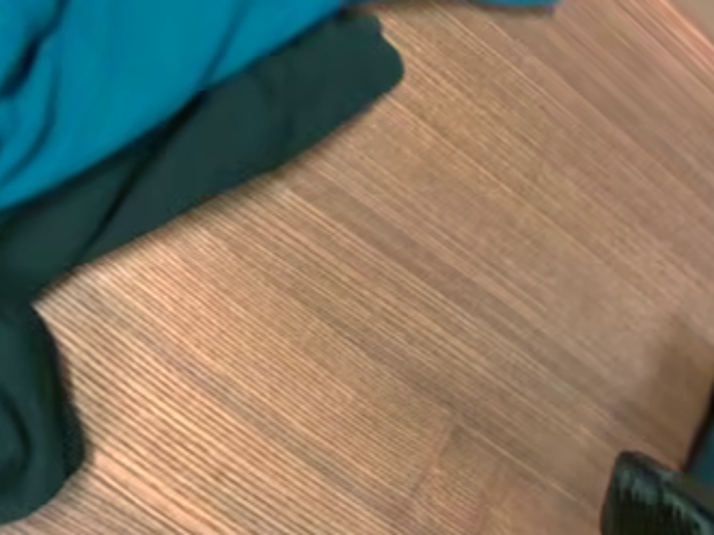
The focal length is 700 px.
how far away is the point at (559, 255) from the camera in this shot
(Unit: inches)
14.0in or so.
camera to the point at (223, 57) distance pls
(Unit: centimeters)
26.0cm.
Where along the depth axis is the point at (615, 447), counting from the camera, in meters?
Around 0.352m.
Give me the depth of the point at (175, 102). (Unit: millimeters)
Around 248mm.
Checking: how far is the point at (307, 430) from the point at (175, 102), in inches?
Best guess: 5.4in.
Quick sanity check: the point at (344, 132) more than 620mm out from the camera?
no
